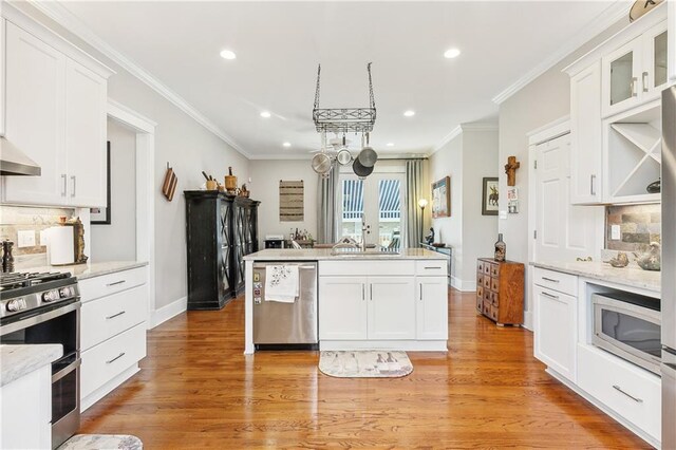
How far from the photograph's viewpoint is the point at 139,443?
186cm

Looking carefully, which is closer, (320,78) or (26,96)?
(26,96)

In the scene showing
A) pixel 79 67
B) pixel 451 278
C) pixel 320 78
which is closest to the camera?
pixel 79 67

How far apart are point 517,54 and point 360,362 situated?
3.27m

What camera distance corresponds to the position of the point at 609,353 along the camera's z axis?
2053mm

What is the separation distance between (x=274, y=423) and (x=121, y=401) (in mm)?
1118

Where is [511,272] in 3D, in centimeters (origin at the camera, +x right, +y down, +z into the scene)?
(204, 55, 392)

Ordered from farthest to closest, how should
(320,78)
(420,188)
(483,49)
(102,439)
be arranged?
1. (420,188)
2. (320,78)
3. (483,49)
4. (102,439)

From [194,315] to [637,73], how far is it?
16.4ft

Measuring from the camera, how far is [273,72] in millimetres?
3584

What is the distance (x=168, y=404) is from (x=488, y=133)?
5732 mm

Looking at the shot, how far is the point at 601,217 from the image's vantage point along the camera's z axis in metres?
2.81

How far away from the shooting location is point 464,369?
2797mm

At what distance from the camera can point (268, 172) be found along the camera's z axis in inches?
314

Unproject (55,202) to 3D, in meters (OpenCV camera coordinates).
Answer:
(-1.91, -0.15, 2.26)

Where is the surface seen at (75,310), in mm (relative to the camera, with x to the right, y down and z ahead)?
(-1512, 490, 1926)

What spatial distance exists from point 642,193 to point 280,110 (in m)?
4.11

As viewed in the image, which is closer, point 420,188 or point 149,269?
point 149,269

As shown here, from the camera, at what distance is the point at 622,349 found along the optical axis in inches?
77.1

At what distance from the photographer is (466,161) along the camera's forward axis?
5695 mm

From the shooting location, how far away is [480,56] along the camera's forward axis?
3283mm

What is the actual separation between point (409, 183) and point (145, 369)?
20.7 ft

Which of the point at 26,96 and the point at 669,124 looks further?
the point at 26,96
